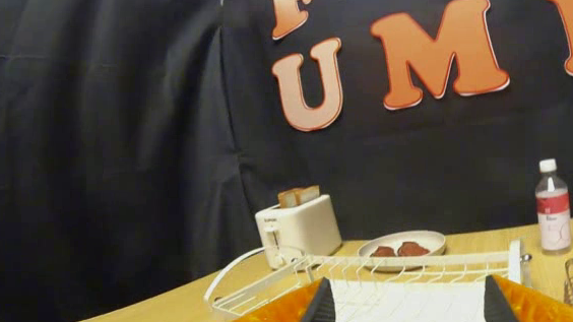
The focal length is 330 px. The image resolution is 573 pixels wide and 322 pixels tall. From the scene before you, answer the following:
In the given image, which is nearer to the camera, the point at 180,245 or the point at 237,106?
the point at 180,245

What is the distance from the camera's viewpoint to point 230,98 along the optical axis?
129.8 cm

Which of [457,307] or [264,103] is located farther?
[264,103]

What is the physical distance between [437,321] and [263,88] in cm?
102.4

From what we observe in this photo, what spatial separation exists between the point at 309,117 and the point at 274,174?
27.2 cm

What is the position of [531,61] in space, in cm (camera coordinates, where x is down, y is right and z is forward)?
(-27.8, 56.1, 59.5)

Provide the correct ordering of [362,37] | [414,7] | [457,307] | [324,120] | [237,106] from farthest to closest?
[237,106], [324,120], [362,37], [414,7], [457,307]

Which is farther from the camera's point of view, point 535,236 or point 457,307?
point 535,236

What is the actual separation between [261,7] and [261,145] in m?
0.60

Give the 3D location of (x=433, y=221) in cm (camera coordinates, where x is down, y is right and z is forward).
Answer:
(19.4, 38.3, 81.5)

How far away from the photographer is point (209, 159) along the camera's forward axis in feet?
4.11

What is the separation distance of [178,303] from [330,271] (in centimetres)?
36.7

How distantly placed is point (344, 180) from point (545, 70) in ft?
2.18

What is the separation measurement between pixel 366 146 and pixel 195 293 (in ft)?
2.12

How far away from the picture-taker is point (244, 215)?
1256mm

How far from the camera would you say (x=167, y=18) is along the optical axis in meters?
1.19

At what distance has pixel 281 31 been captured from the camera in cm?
110.7

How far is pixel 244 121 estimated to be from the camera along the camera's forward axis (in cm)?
125.9

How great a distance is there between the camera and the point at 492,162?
694 millimetres

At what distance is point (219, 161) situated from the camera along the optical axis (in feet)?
4.18

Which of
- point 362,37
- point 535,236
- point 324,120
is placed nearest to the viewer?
point 535,236

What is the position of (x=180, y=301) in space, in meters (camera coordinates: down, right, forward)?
(0.357, -0.274, 0.681)

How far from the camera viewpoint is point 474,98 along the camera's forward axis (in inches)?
27.73
